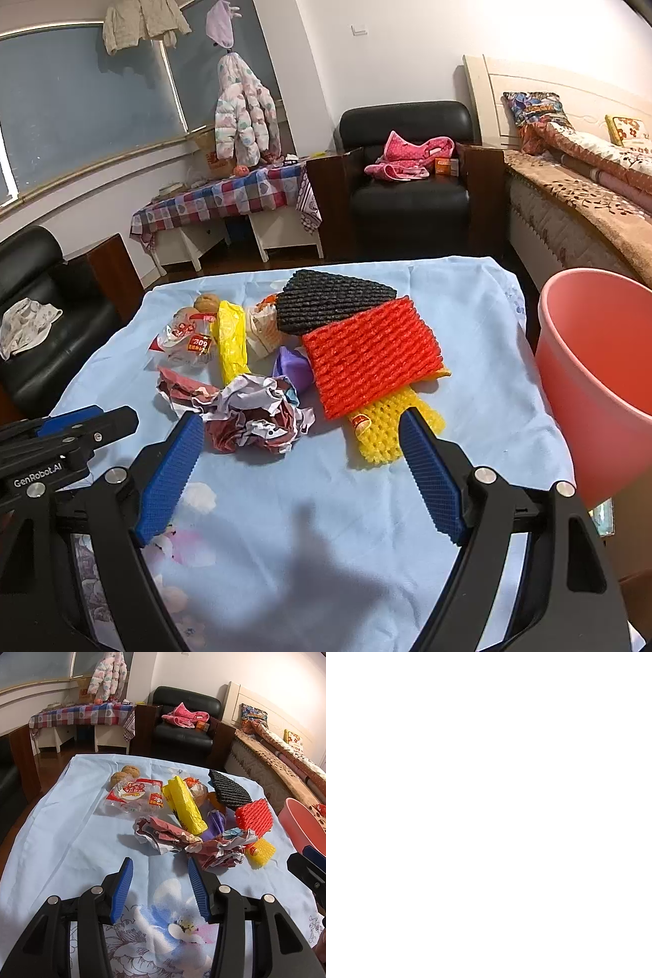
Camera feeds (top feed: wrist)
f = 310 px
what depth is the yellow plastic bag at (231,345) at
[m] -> 0.258m.
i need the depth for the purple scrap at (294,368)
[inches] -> 9.5in.
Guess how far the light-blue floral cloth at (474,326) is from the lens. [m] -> 0.277m.
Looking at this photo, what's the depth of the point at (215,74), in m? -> 1.671m.
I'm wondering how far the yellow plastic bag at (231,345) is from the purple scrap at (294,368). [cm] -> 6.1cm.
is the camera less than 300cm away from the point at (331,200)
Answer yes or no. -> Yes.
